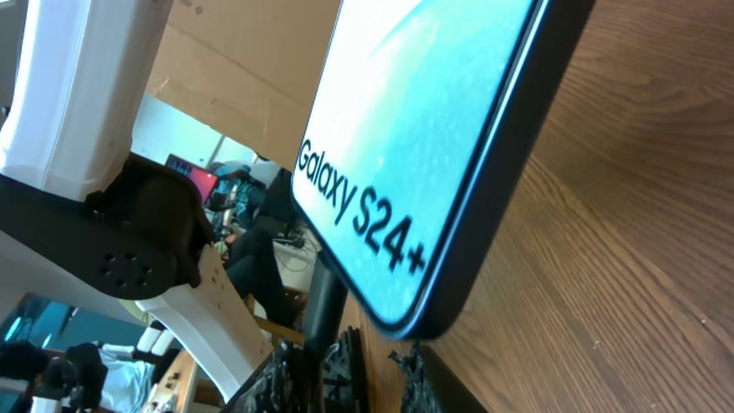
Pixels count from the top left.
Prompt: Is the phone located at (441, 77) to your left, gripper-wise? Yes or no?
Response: no

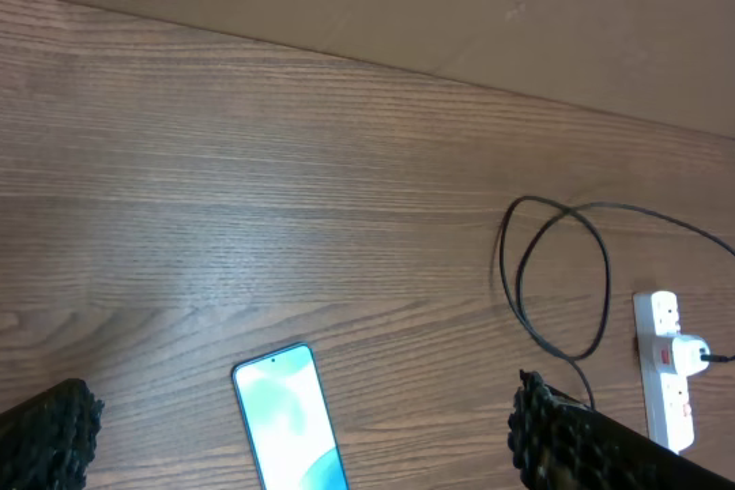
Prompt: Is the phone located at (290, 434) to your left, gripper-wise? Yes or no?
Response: yes

